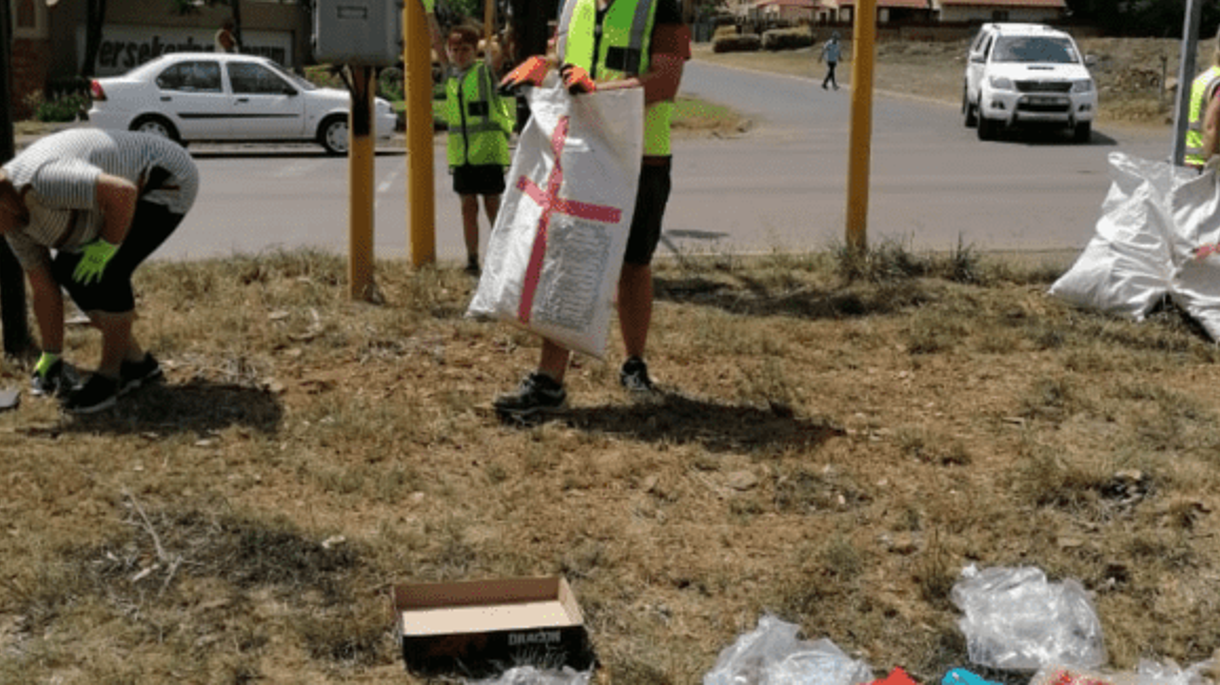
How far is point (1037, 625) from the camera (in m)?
3.604
